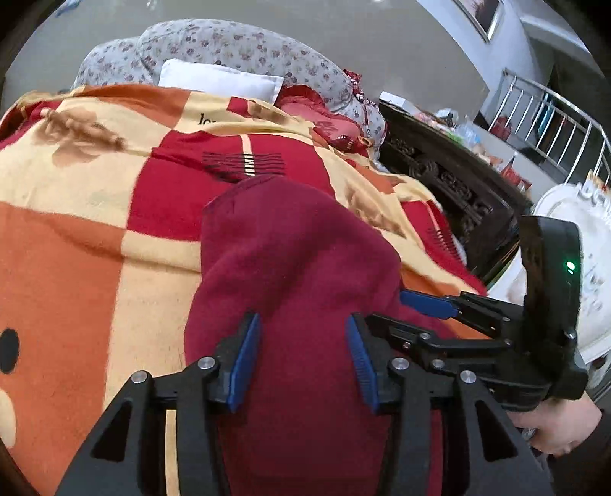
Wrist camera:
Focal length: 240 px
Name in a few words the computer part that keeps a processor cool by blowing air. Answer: A cooling fan
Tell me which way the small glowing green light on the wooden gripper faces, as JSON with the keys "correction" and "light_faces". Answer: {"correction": "The gripper with the green light is black and isn't made of wood.", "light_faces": "toward the camera"}
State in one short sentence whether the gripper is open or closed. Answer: The gripper is open.
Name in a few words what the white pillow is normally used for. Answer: Resting your head on
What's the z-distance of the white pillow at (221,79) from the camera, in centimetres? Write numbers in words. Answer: Fifty-three centimetres
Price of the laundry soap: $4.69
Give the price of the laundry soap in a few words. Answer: $4.69
